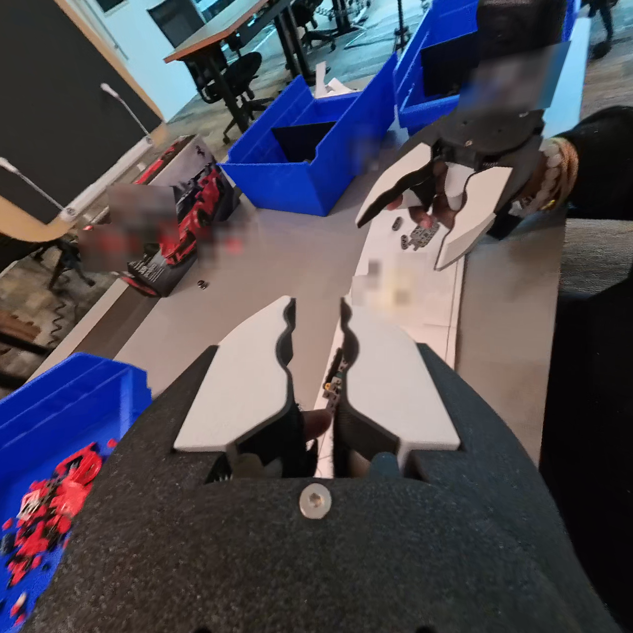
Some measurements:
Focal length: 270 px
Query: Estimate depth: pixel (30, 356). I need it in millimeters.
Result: 1899 mm
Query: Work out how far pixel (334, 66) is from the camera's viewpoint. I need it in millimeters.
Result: 2872 mm
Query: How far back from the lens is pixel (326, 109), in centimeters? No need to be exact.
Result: 58 cm
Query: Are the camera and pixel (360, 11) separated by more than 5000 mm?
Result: no
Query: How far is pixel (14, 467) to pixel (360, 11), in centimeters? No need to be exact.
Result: 497 cm
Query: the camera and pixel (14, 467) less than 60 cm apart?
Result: yes
